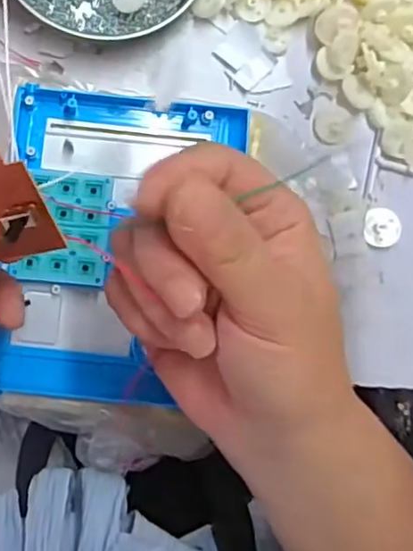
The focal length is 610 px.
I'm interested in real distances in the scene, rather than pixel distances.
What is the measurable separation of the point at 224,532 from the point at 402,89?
0.925 ft

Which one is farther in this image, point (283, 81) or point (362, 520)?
point (283, 81)

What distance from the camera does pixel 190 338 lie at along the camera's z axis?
216mm

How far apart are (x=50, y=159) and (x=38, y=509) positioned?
0.172 metres

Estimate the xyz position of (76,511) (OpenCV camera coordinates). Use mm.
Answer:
(-57, 98, 279)

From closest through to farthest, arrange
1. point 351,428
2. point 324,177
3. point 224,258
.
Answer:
1. point 224,258
2. point 351,428
3. point 324,177

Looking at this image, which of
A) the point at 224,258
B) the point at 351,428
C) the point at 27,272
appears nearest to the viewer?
the point at 224,258

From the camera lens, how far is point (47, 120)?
32.7 cm

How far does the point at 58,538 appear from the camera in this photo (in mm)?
262

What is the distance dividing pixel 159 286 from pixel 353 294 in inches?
8.80

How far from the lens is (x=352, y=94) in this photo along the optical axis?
1.286 ft

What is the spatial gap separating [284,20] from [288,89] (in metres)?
0.044

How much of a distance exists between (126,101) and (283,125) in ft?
0.349

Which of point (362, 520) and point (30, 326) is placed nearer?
point (362, 520)

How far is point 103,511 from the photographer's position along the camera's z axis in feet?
0.935

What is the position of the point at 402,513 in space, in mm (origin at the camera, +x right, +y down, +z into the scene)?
(71, 86, 272)

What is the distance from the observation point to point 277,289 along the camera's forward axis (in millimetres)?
200

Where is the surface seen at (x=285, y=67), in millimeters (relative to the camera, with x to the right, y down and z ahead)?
(52, -135, 390)

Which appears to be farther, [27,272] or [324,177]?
[324,177]

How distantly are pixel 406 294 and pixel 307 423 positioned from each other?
0.667ft

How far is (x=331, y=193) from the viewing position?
1.274ft

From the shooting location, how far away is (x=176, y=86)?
1.249 feet

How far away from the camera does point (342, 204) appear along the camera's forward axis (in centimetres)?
39.1
